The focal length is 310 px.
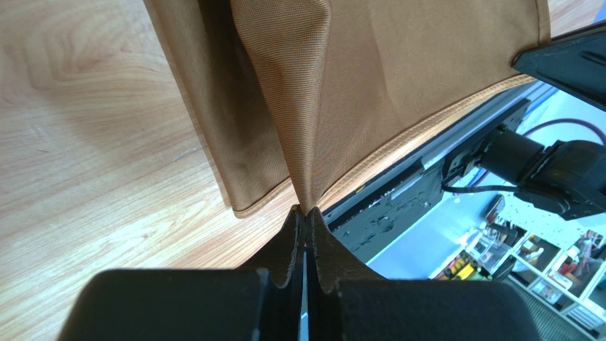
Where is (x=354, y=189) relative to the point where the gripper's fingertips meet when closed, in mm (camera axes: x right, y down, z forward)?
(44, -4, 136)

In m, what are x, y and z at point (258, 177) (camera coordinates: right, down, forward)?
(-0.030, 0.003, 0.189)

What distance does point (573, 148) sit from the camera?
0.360m

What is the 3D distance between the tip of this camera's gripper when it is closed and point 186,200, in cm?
6.9

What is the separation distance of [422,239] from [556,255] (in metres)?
4.225

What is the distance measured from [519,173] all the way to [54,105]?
462 mm

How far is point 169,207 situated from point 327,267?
4.65 inches

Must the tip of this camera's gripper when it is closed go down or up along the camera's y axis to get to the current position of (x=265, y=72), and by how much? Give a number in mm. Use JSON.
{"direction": "up", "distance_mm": 60}

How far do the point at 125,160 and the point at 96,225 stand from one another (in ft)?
0.119

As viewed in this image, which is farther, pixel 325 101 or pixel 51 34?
pixel 325 101

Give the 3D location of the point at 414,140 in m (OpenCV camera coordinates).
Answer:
(0.106, -0.033, 0.305)

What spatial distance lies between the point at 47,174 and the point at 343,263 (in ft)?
0.392

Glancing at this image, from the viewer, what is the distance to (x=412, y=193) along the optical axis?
378mm

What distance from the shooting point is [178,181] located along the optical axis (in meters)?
0.159

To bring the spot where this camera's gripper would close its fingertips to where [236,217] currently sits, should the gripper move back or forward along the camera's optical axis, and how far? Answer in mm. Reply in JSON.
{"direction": "forward", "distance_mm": 53}

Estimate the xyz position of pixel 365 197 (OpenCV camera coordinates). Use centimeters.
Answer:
(6.1, 2.5, 32.2)

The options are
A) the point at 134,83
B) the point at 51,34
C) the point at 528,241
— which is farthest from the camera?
the point at 528,241

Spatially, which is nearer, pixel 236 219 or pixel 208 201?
pixel 208 201

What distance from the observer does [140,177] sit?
14.4 cm

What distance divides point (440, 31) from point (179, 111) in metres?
0.170

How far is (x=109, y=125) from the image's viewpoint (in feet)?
0.404

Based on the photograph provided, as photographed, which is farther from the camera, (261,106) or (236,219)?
(236,219)

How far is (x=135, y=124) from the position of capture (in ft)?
0.425

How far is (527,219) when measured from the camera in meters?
2.289

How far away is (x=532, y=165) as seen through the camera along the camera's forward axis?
38.3 cm

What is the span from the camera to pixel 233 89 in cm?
14.7

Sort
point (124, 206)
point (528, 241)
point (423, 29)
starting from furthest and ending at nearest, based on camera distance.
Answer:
point (528, 241) → point (423, 29) → point (124, 206)
